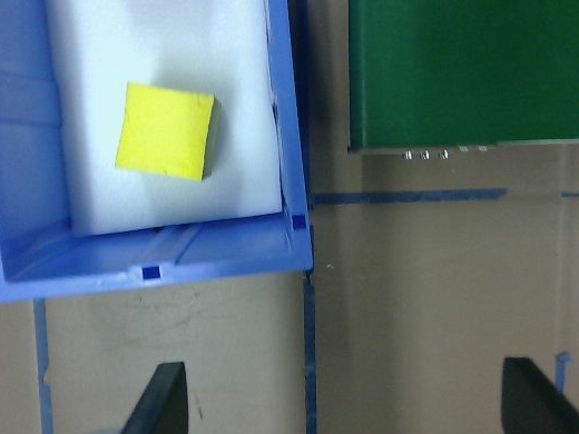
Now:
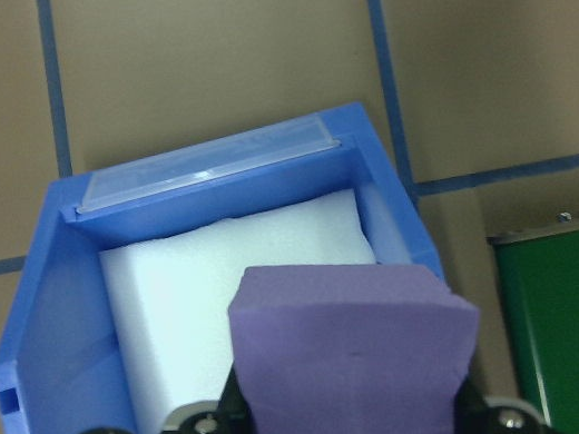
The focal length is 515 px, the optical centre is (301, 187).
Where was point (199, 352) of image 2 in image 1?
[106, 2]
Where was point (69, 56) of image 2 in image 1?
out of view
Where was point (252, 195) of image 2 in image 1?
out of view
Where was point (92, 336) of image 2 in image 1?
out of view
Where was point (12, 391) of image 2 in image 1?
out of view
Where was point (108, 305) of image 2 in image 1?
out of view
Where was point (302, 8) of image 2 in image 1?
out of view
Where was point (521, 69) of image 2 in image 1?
out of view
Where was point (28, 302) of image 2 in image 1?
out of view
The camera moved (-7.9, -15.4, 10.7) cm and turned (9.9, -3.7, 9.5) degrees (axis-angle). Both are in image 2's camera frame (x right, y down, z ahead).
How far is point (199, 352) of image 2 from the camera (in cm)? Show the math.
In image 1: (106, 2)
Lens distortion: small
With the camera's turn undone = (106, 2) rotated by (-9.9, 3.7, -9.5) degrees = (131, 129)
Parallax in y = 129 - 352 = -223 px
Pixels from centre = 129 - 187 = -58 px
Depth = (focal length * move down - pixels from centre * move ahead) / parallax = (515 * (-15.4) - (-58) * 10.7) / (-223) = (-7931 - (-620.6)) / (-223) = -7310.4 / (-223) = 32.8 cm
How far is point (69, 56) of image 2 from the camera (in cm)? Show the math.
In image 1: out of view, so can't triangulate
Depth ≈ 38.0 cm
